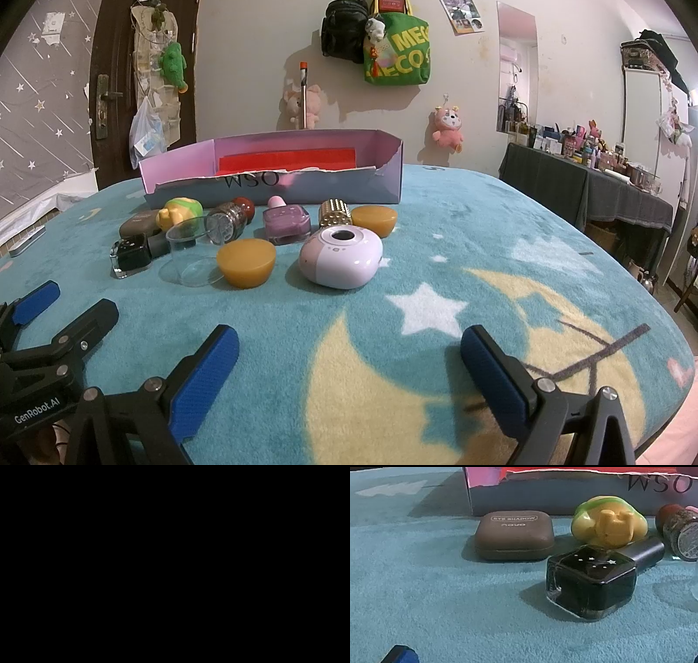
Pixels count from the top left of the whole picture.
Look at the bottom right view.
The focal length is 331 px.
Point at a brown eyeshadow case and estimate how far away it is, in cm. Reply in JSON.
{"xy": [515, 535], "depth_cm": 19.3}
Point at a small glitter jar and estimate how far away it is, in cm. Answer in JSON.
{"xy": [686, 534], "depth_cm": 19.5}
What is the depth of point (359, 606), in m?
0.146
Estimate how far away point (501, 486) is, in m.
0.247
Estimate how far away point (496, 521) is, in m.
0.205
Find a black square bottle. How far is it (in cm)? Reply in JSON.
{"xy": [592, 583], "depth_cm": 13.9}
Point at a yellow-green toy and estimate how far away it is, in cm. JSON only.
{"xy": [608, 526], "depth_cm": 18.7}
